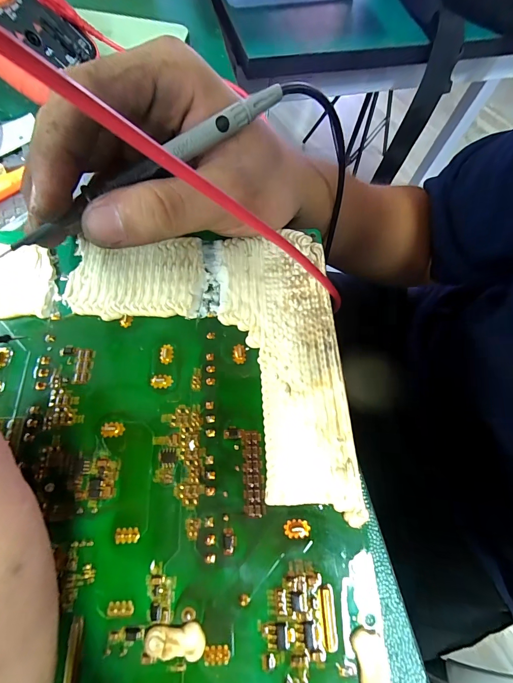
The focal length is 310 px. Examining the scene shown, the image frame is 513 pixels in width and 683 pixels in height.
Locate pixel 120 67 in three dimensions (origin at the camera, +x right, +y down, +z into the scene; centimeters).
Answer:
(-4.7, -9.3, 10.5)

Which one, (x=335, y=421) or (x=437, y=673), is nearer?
(x=335, y=421)

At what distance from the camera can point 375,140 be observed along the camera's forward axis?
1.407 meters

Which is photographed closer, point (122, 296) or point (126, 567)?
point (126, 567)

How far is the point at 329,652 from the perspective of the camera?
98mm

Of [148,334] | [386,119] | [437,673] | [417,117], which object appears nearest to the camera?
[148,334]

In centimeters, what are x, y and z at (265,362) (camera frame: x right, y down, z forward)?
(0.3, 0.9, 13.3)

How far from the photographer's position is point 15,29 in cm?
21.5

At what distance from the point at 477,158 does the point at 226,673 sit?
1.148 feet

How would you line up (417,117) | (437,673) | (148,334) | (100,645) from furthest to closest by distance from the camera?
(417,117) → (437,673) → (148,334) → (100,645)

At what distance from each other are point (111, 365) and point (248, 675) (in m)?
0.115

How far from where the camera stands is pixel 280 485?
0.375 ft

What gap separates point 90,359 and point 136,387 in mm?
24

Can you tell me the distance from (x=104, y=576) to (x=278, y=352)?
10.1 centimetres

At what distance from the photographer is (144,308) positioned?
138 mm

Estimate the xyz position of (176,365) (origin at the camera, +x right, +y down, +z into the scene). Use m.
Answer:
(-0.034, 0.010, 0.132)

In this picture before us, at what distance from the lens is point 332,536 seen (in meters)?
0.111

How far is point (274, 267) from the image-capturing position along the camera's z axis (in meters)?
0.151

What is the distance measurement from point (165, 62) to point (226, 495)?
0.518 ft

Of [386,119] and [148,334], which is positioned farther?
[386,119]

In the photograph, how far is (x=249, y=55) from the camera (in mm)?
323

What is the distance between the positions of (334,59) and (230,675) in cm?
49.1

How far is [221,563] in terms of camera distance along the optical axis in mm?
105
